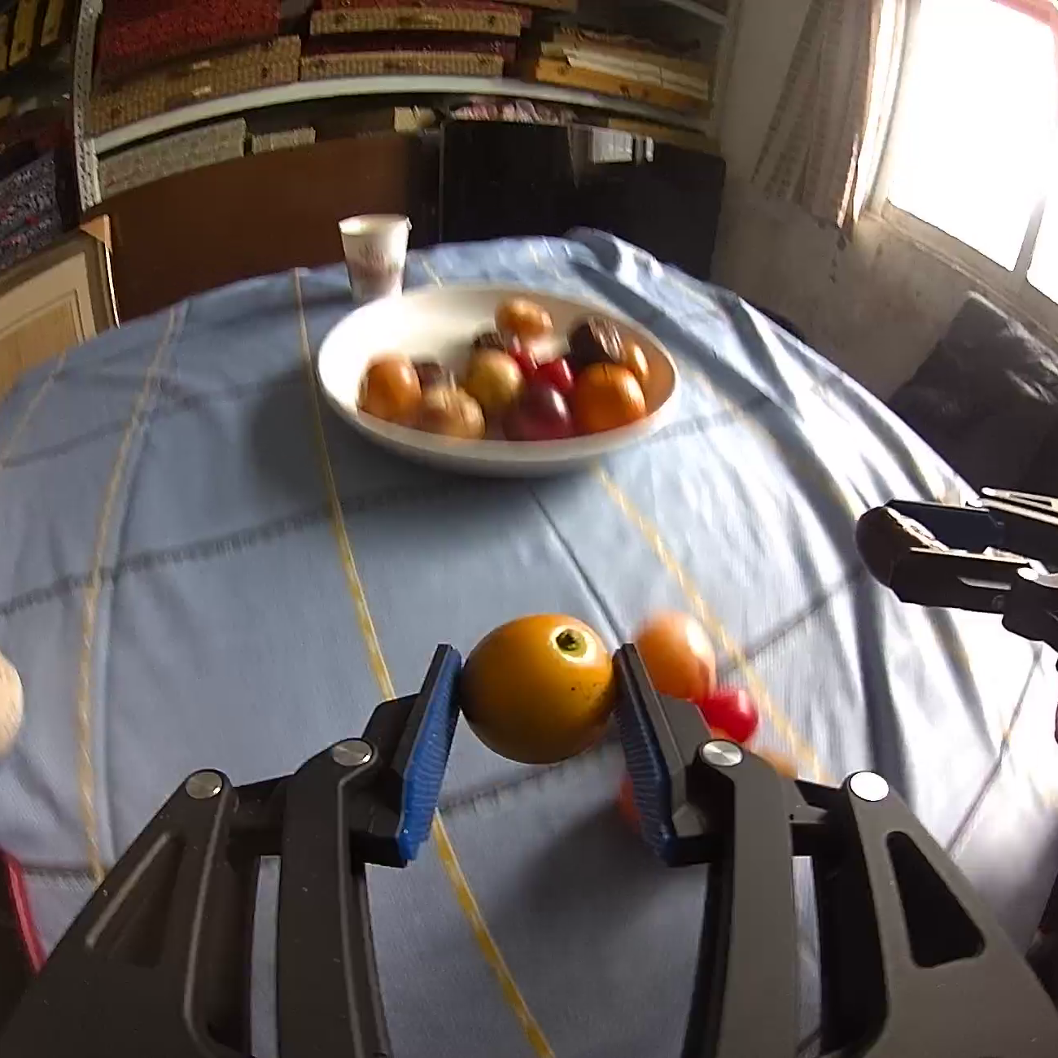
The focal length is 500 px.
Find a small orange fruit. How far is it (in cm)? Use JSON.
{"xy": [539, 677], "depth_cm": 10.4}
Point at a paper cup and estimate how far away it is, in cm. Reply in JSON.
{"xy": [372, 237], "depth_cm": 40.5}
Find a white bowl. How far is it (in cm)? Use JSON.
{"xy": [430, 321], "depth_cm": 40.0}
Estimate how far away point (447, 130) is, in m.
0.906
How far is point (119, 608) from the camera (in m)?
0.196
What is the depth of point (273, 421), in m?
0.310
